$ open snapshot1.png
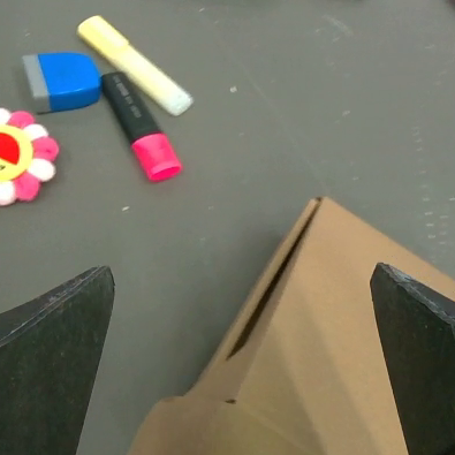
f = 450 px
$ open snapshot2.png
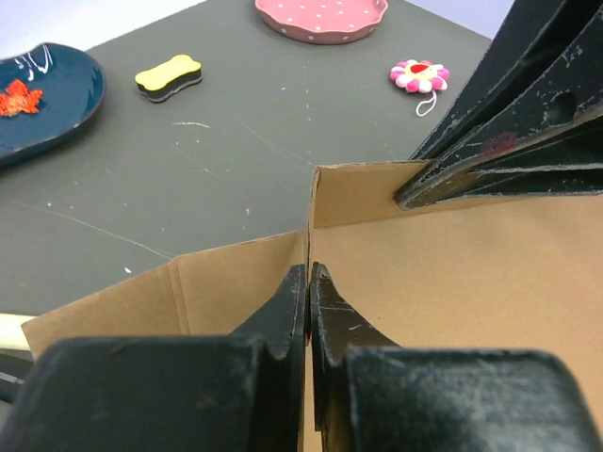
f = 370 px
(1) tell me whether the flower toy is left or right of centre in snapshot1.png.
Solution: left
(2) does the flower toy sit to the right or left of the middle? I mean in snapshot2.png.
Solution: right
